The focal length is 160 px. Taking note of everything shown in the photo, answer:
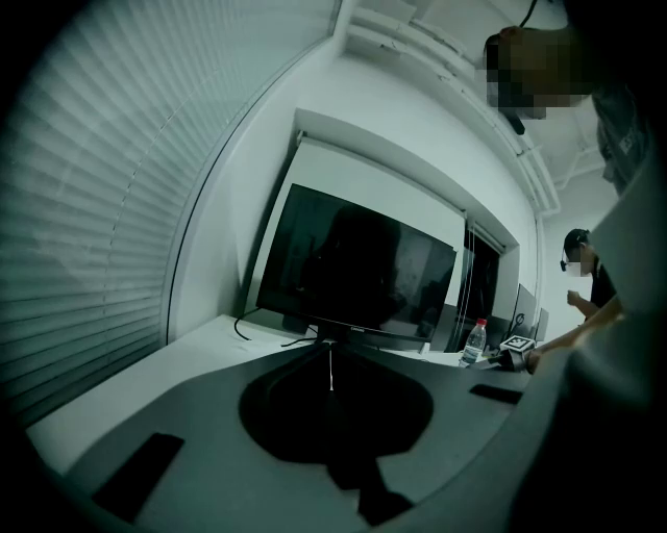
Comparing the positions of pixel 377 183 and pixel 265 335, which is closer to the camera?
pixel 265 335

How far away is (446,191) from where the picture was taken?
0.946m

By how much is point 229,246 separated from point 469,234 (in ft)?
5.790

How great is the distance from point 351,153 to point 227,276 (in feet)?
3.176

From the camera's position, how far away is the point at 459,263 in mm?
999

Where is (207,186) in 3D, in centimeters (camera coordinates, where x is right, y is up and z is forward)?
(-31.1, 19.7, 30.4)

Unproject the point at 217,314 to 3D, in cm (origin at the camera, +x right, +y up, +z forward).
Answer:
(-44.3, -18.7, 50.6)

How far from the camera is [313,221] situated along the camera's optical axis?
0.436 m

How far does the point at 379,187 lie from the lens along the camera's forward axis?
0.880m

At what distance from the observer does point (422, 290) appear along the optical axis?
49.3 cm

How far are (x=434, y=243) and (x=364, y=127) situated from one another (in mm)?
756

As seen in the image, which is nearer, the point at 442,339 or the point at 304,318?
the point at 304,318

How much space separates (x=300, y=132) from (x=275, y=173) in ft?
1.027

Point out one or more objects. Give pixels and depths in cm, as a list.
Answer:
- monitor [354, 272]: 45.7 cm

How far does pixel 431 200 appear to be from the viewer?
969mm

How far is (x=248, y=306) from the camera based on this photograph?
69.7 cm

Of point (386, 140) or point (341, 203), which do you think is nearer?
point (341, 203)

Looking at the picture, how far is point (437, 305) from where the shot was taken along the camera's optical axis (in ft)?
1.656
